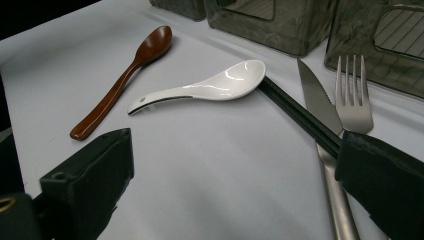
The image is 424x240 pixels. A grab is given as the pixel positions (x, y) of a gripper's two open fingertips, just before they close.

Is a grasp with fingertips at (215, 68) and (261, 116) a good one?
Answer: Yes

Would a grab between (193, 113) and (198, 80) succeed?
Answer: Yes

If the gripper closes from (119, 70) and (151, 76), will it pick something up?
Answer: Yes

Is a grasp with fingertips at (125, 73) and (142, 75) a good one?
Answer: Yes

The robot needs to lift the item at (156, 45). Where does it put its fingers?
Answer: [[125, 64], [150, 74]]

